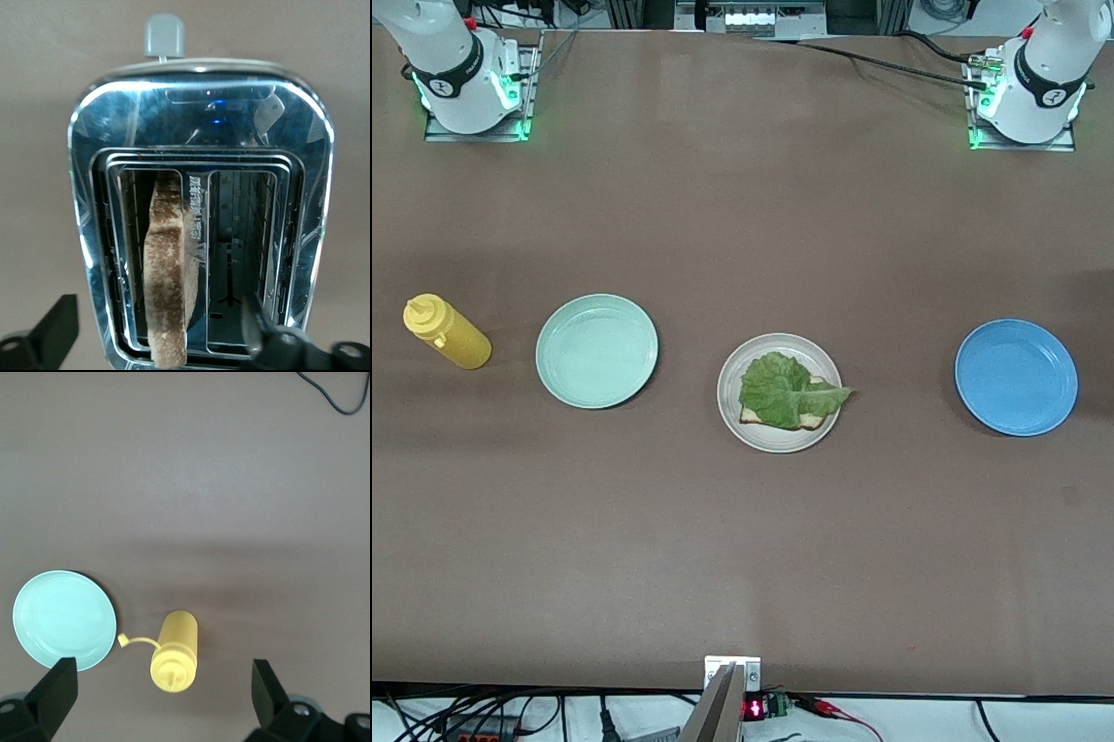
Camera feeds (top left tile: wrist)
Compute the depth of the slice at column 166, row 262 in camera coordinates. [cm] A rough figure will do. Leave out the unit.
15
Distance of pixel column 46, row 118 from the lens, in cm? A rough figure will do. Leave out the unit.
35
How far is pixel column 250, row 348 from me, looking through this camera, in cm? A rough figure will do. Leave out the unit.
13
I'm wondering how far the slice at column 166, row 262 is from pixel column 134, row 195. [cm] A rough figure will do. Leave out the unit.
5
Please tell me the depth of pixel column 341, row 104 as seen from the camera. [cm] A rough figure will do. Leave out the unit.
32
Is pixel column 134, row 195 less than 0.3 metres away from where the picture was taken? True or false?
true
